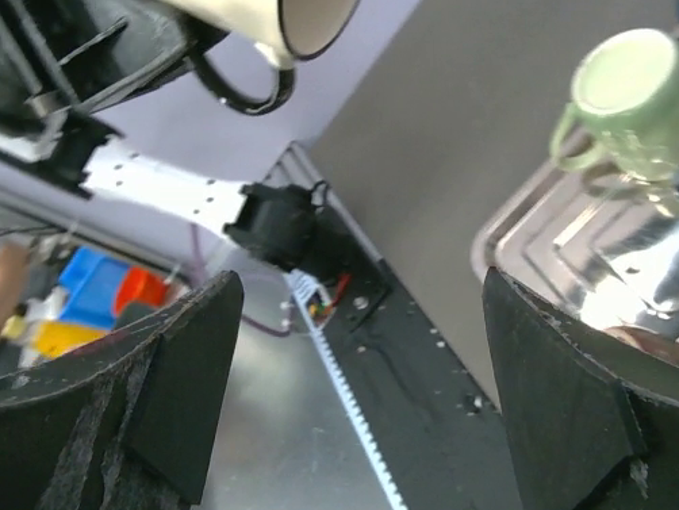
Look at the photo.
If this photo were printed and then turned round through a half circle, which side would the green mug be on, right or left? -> left
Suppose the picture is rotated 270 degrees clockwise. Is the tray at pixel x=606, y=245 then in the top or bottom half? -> top
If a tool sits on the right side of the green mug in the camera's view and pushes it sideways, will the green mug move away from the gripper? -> no
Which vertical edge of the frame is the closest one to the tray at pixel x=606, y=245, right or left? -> right
